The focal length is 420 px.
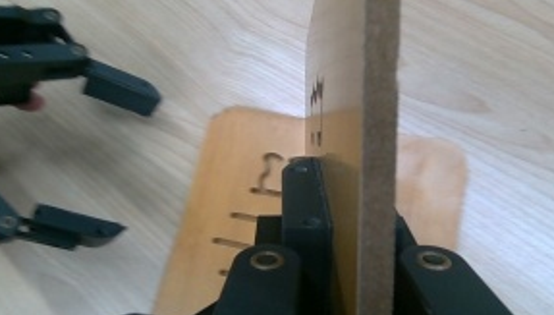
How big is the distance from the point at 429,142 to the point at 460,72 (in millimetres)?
42

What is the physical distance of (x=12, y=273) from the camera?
25.7 centimetres

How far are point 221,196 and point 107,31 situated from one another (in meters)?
0.153

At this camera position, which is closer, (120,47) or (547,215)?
(547,215)

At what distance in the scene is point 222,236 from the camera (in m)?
0.220

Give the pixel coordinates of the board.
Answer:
[360, 130]

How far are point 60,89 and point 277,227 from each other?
0.250 metres

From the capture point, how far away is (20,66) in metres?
0.202

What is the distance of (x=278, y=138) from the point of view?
22.7 centimetres

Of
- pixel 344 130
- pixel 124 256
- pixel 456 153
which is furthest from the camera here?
pixel 124 256

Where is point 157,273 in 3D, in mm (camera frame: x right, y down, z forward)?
(-66, 64, 233)

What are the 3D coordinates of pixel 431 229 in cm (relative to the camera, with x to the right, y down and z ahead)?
(7.3, 3.4, 19.5)

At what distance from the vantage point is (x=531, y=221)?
7.54 inches

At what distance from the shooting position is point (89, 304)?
23.8cm

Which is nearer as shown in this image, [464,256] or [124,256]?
[464,256]

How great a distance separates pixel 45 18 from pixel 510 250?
25.6cm

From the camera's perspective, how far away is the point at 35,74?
0.693ft

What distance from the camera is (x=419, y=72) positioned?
0.226 m
